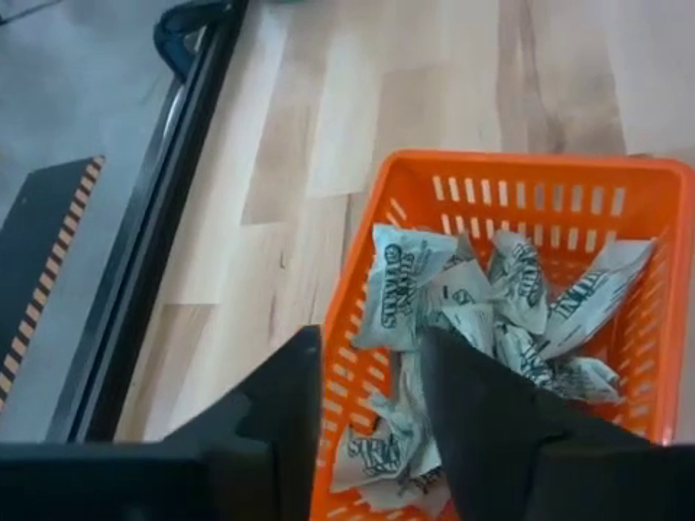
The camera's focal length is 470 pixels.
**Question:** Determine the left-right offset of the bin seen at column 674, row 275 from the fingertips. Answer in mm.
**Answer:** right 95

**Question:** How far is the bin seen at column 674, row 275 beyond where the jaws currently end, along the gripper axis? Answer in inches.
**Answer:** 1.4

